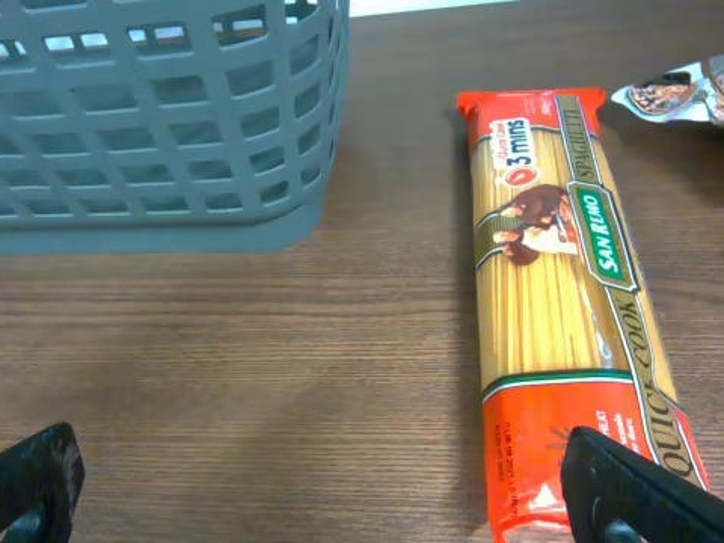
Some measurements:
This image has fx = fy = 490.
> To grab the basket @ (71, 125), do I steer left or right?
left
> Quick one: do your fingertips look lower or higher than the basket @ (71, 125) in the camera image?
lower
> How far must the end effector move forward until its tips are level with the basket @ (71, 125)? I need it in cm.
16.6 cm
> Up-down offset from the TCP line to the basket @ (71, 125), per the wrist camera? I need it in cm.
up by 3.8 cm
